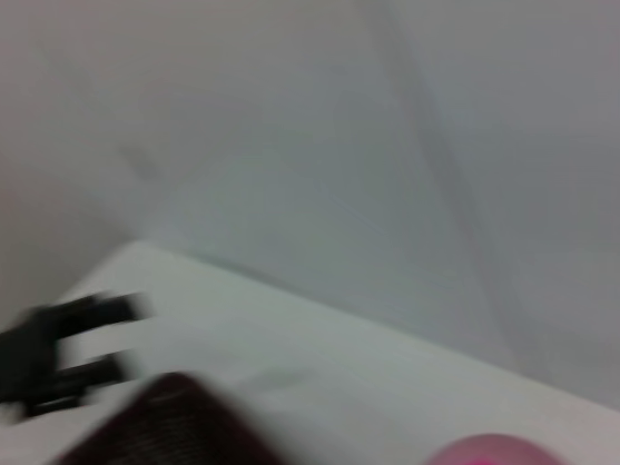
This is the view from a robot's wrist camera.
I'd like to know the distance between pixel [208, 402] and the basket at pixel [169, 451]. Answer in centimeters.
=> 5.1
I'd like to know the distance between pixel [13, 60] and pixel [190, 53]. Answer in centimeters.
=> 31.7
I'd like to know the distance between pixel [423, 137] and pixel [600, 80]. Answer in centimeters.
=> 11.7
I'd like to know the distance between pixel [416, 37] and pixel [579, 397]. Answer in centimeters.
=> 31.1
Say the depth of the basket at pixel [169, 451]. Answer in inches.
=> 22.8
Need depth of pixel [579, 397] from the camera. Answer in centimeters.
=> 49.9
